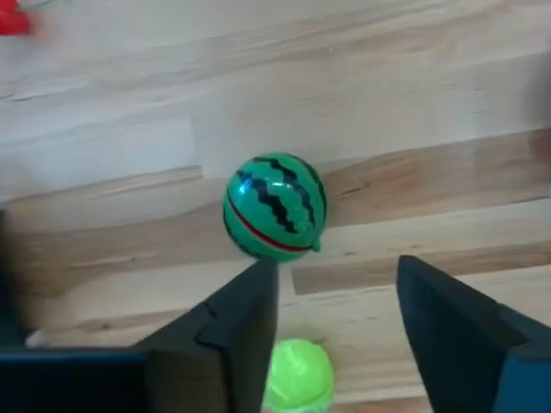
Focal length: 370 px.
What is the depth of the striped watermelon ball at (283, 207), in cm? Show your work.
Physical size ≈ 6.0 cm
Endpoints: (222, 207), (326, 207)
Size in the image = 326 - 222 = 104 px
Depth = focal length · physical size / size in the image = 370 · 6.0 / 104 = 21.3 cm
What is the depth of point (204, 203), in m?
0.257
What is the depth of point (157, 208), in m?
0.260
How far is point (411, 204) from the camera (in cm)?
24.6
